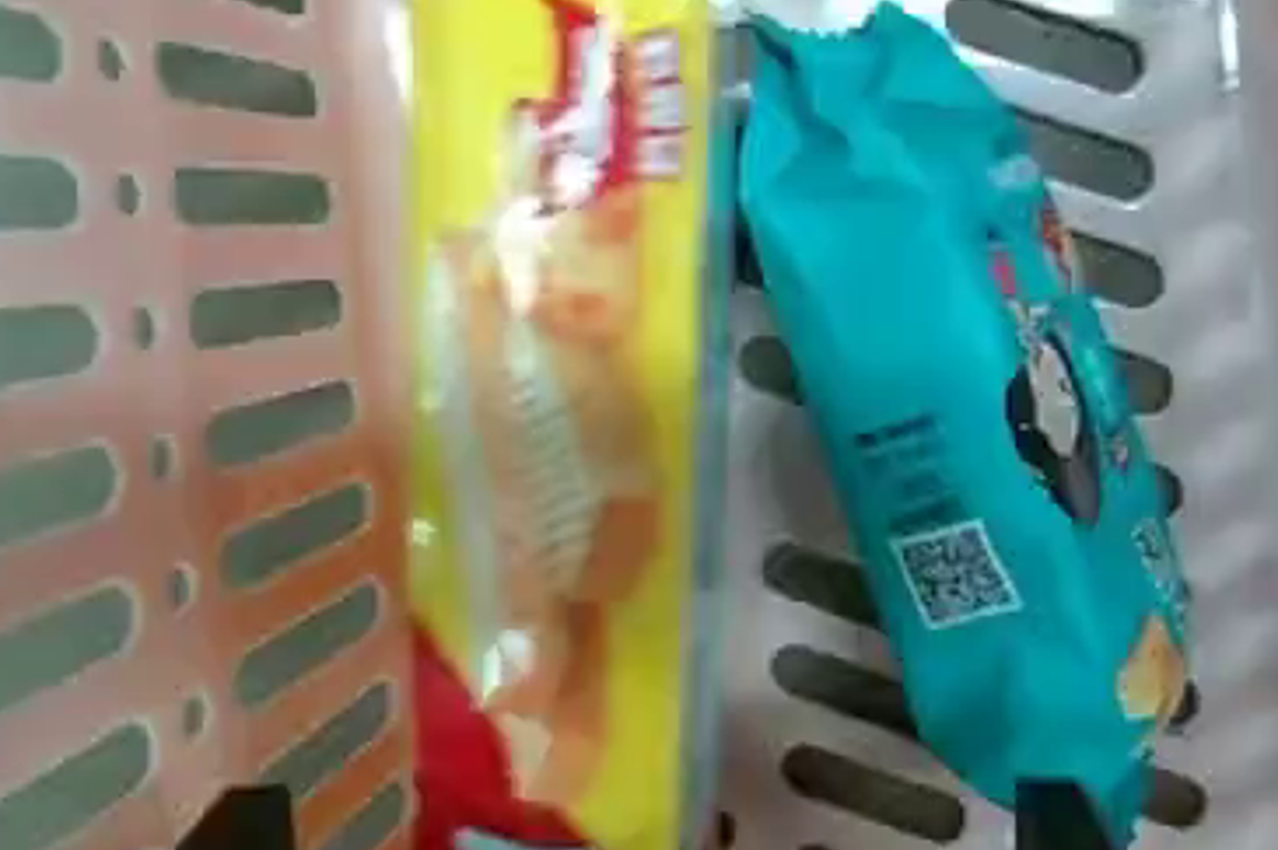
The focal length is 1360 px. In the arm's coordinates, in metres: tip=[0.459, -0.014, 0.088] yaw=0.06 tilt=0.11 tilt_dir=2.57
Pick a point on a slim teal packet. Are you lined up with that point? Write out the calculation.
Slim teal packet: pixel (964, 393)
Where the gripper would land: (665, 802)
Gap right in the picture ≈ 0.037 m
Gap up in the picture ≈ 0.044 m
Picture right, in the arm's axes = (cos(yaw), sin(yaw)) = (cos(0.06), sin(0.06)) = (0.998, 0.060)
Picture up, in the arm's axes = (-sin(yaw), cos(yaw)) = (-0.060, 0.998)
Move = gap right × picture right + gap up × picture up = 0.037 × (0.998, 0.060) + 0.044 × (-0.060, 0.998) = (0.034, 0.046) m
Target = tip + move = (0.459, -0.014) + (0.034, 0.046) = (0.493, 0.032) m
Distance to move = √(0.034² + 0.046²) = 0.057 m
Lined up (within 0.02 m)? 0.057 ≥ 0.02, so no
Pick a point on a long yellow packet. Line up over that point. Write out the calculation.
Long yellow packet: pixel (544, 498)
Where the gripper would land: (665, 802)
Gap right in the picture ≈ -0.011 m
Gap up in the picture ≈ 0.038 m
Picture right, in the arm's axes = (cos(yaw), sin(yaw)) = (cos(0.06), sin(0.06)) = (0.998, 0.060)
Picture up, in the arm's axes = (-sin(yaw), cos(yaw)) = (-0.060, 0.998)
Move = gap right × picture right + gap up × picture up = -0.011 × (0.998, 0.060) + 0.038 × (-0.060, 0.998) = (-0.013, 0.037) m
Target = tip + move = (0.459, -0.014) + (-0.013, 0.037) = (0.446, 0.023) m
Distance to move = √((-0.013)² + 0.037²) = 0.039 m
Lined up before moving (within 0.02 m)? 0.039 ≥ 0.02, so no
